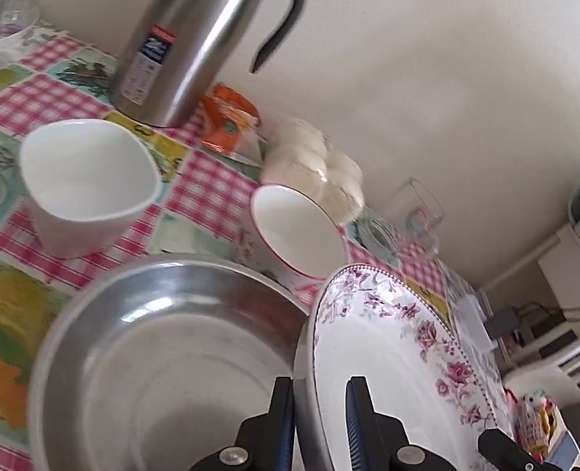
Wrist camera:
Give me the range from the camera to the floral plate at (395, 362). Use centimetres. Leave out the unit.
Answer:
20.1
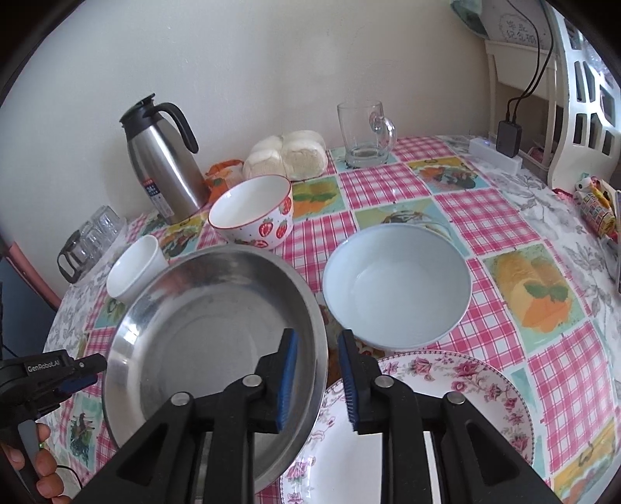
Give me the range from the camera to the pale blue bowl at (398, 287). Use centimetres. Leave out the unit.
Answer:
19.5
